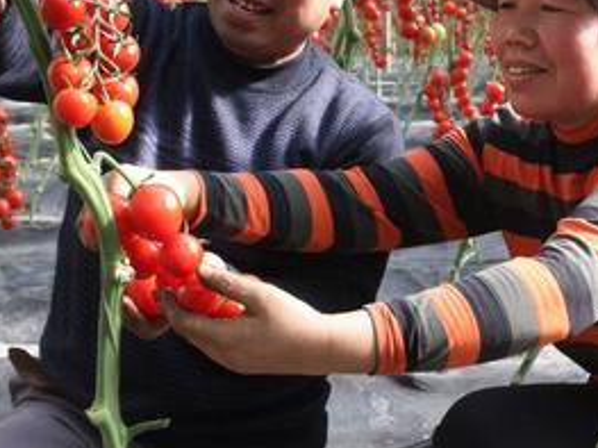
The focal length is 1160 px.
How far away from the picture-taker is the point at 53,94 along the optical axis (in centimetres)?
92

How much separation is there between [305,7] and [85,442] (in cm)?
67

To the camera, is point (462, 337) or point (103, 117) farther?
point (462, 337)

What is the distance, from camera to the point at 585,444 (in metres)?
1.57

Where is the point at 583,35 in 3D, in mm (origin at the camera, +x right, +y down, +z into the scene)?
(329, -218, 1322)

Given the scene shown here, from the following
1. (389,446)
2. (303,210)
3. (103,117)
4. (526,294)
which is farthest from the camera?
(389,446)

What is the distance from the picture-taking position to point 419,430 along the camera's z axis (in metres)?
2.75

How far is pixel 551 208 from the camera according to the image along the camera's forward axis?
1.52 metres

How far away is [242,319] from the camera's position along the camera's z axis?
3.44ft

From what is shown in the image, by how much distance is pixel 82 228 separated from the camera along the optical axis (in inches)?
44.2

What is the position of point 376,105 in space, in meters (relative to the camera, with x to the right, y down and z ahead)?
(0.12, -0.18, 1.77)

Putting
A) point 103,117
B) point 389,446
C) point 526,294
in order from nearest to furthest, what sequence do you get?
1. point 103,117
2. point 526,294
3. point 389,446

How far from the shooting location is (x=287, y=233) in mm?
1473

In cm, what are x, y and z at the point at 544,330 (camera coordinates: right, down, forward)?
(24, 11, 115)

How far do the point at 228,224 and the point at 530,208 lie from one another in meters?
0.42

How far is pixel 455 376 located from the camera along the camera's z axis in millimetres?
2947

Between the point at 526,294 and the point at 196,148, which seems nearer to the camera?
the point at 526,294

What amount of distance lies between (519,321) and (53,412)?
767mm

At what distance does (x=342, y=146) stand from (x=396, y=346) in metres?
0.62

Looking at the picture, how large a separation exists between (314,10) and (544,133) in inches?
14.3

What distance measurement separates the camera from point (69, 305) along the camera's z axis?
5.41 feet

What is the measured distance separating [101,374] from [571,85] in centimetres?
70

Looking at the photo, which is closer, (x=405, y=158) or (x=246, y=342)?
(x=246, y=342)
